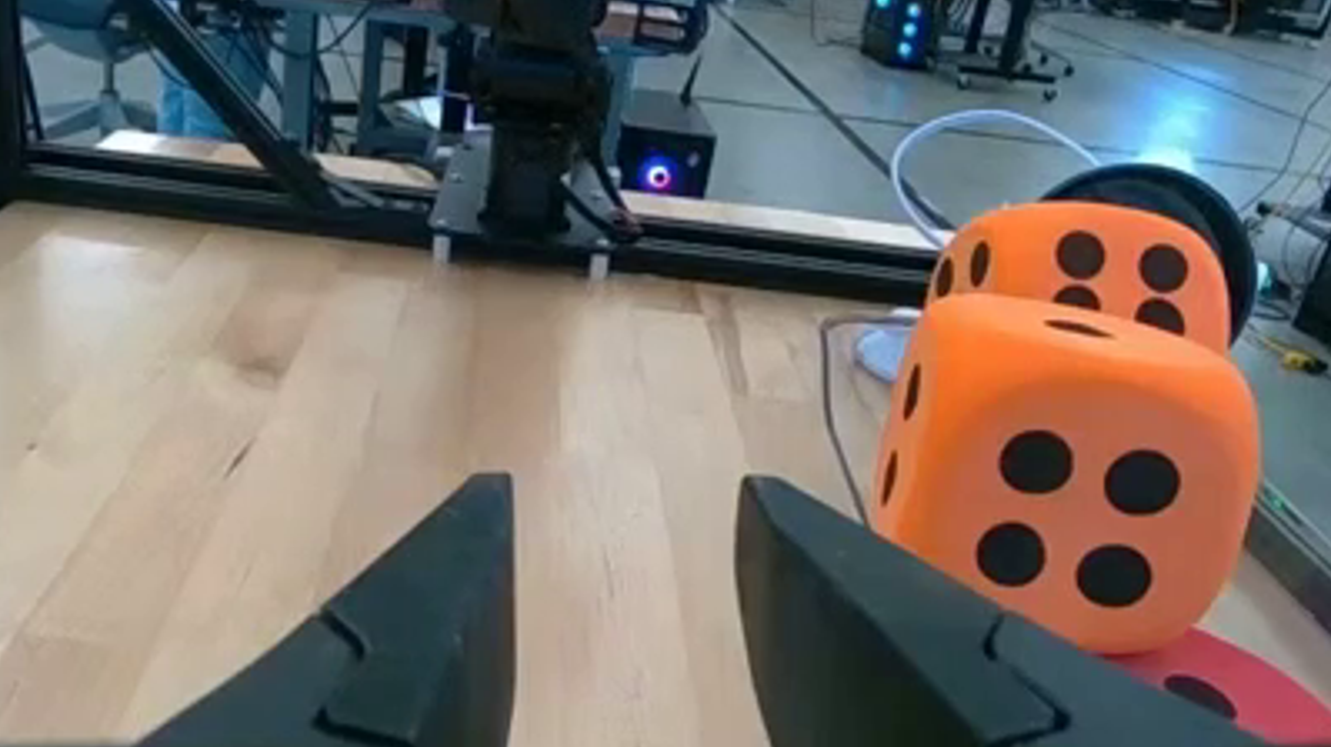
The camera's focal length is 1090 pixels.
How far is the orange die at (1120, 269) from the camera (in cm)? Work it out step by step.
Real size ≈ 8.5 cm
Opposite edges: (951, 241), (1224, 287)
Size in pixels = √((1224 − 951)² + (287 − 241)²) = 277 px
Distance from the camera = focal length × real size / size in pixels = 1090 × 8.5 / 277 = 33.4 cm
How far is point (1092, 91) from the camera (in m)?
4.526
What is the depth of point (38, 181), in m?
0.727
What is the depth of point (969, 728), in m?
0.062
